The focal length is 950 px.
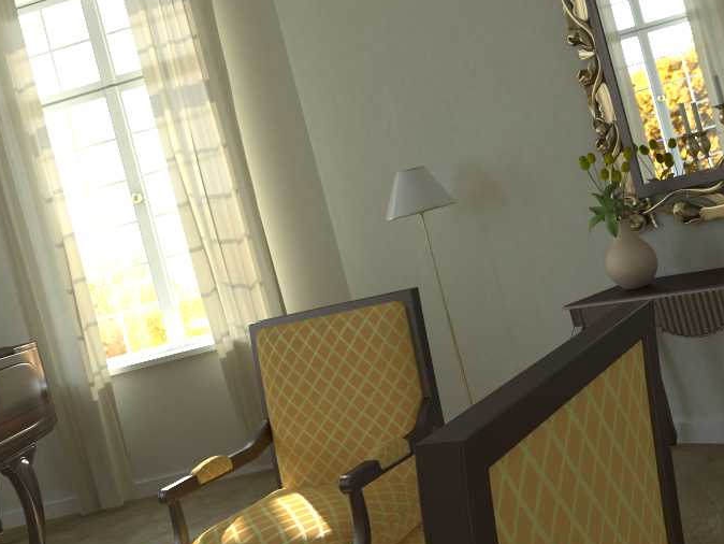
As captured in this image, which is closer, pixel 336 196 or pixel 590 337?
pixel 590 337

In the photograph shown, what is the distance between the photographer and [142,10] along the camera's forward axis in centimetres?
586

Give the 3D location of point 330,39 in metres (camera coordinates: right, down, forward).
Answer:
(-0.19, -1.38, 5.63)

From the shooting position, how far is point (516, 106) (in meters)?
4.76

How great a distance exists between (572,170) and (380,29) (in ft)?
4.71

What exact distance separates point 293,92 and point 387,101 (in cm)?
82

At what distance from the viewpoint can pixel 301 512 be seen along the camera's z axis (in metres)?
2.65

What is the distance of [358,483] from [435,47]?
3.16 meters

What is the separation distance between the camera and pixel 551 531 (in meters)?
1.00

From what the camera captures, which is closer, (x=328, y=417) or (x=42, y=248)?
(x=328, y=417)

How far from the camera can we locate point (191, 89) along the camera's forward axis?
19.1 ft

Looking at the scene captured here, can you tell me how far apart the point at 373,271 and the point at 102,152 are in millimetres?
2092

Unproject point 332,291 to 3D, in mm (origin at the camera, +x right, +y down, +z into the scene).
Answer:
(-188, 125, 6012)

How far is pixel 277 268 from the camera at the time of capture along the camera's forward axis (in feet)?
19.8

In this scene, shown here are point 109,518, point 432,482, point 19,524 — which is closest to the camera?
point 432,482

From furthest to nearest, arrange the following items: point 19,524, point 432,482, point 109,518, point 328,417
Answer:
1. point 19,524
2. point 109,518
3. point 328,417
4. point 432,482

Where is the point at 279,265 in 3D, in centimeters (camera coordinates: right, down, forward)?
(-52, -4, 602)

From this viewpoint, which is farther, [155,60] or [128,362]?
[128,362]

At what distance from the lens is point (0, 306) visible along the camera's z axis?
243 inches

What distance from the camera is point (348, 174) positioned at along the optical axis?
18.9 feet

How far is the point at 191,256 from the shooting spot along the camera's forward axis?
5881mm

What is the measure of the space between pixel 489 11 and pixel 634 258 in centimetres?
150

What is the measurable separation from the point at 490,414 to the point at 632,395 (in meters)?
0.47
